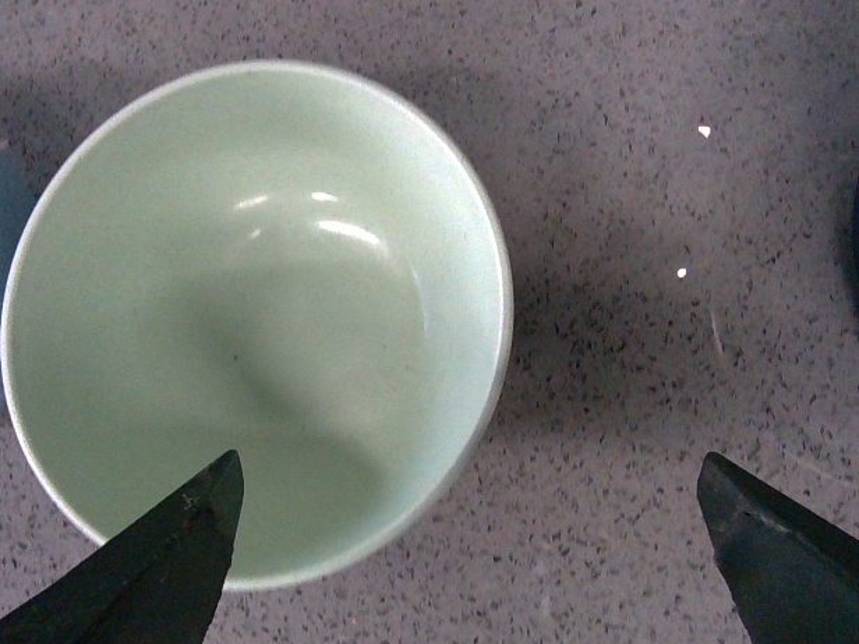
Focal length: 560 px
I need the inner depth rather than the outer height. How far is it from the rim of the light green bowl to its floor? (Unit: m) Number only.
0.057

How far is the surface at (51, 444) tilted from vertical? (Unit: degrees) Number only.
22

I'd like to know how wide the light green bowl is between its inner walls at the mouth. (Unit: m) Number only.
0.120

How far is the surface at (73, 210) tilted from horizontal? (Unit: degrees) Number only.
63

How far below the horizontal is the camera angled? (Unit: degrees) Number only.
79

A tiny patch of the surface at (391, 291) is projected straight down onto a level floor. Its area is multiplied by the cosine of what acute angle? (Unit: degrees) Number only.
3

